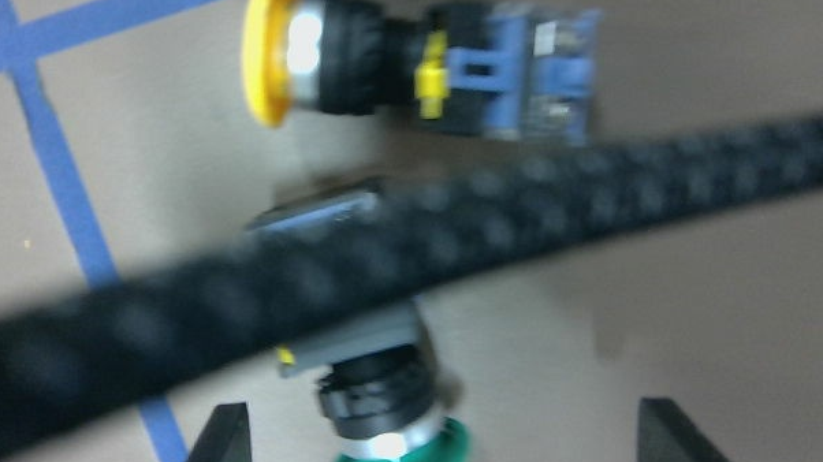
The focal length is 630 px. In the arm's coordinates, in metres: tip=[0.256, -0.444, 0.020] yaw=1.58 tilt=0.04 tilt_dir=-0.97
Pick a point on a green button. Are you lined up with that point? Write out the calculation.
Green button: at (394, 459)
Spot straight below the gripper: (437, 400)
Gap right in the picture ≈ -0.012 m
Gap up in the picture ≈ -0.016 m
Picture right, in the arm's axes = (cos(yaw), sin(yaw)) = (cos(1.58), sin(1.58)) = (-0.009, 1.000)
Picture up, in the arm's axes = (-sin(yaw), cos(yaw)) = (-1.000, -0.009)
Move = gap right × picture right + gap up × picture up = -0.012 × (-0.009, 1.000) + (-0.016) × (-1.000, -0.009) = (0.016, -0.012) m
Target = tip + move = (0.256, -0.444) + (0.016, -0.012) = (0.272, -0.456) m
Distance to move = √(0.016² + (-0.012)²) = 0.02000 m
Lined up (within 0.02 m)? 0.02000 ≥ 0.02, so no
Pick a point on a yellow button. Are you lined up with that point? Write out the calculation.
Yellow button: at (276, 51)
Spot straight below the gripper: (437, 400)
Gap right in the picture ≈ -0.035 m
Gap up in the picture ≈ 0.091 m
Picture right, in the arm's axes = (cos(yaw), sin(yaw)) = (cos(1.58), sin(1.58)) = (-0.009, 1.000)
Picture up, in the arm's axes = (-sin(yaw), cos(yaw)) = (-1.000, -0.009)
Move = gap right × picture right + gap up × picture up = -0.035 × (-0.009, 1.000) + 0.091 × (-1.000, -0.009) = (-0.091, -0.036) m
Target = tip + move = (0.256, -0.444) + (-0.091, -0.036) = (0.165, -0.480) m
Distance to move = √((-0.091)² + (-0.036)²) = 0.098 m
Lined up (within 0.02 m)? 0.098 ≥ 0.02, so no
